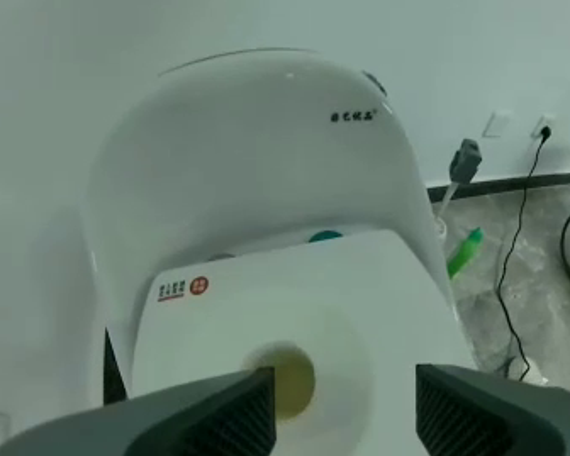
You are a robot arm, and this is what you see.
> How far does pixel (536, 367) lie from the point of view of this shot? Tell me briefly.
Estimated at 43.7 centimeters.
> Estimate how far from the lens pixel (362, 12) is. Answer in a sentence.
I'd say 39.4 centimeters.
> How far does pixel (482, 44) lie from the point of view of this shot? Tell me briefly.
Maybe 40.6 centimeters.
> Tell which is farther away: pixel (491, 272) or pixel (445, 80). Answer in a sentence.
It's pixel (491, 272).
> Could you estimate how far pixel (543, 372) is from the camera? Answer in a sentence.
It's 42.3 centimeters away.
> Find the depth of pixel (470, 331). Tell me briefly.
Looks like 54.5 centimeters.
